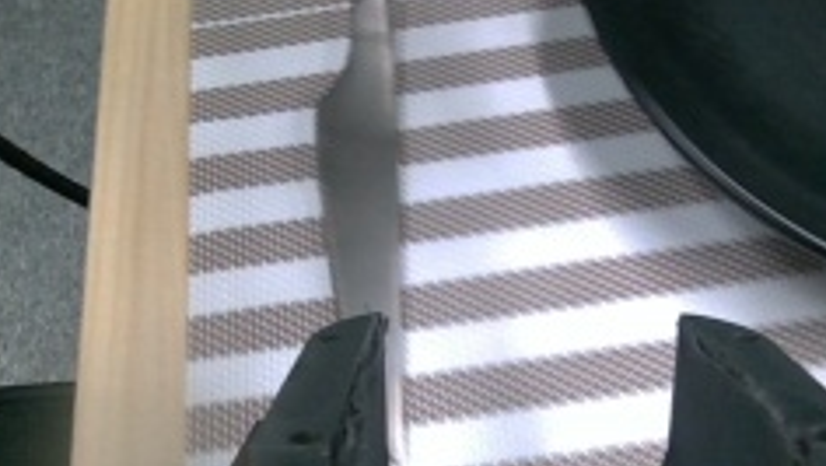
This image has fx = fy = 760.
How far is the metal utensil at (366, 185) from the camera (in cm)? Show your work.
Real span ≈ 2.0 cm
Edges: (322, 187), (398, 185)
Apparent span = √((398 - 322)² + (187 - 185)²) = 76 px
Depth = focal length · real span / apparent span = 760 · 2.0 / 76 = 20.0 cm
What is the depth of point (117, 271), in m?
0.188
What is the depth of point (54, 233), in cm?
95.2
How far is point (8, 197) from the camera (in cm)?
97.5
